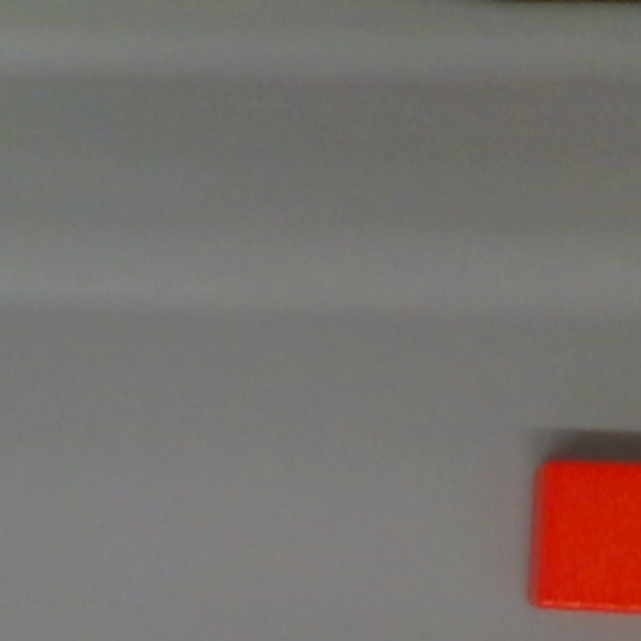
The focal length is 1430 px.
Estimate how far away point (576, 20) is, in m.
0.35
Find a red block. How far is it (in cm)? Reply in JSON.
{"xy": [613, 524], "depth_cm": 42.5}
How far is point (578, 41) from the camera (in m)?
0.35
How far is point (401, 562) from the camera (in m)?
0.45
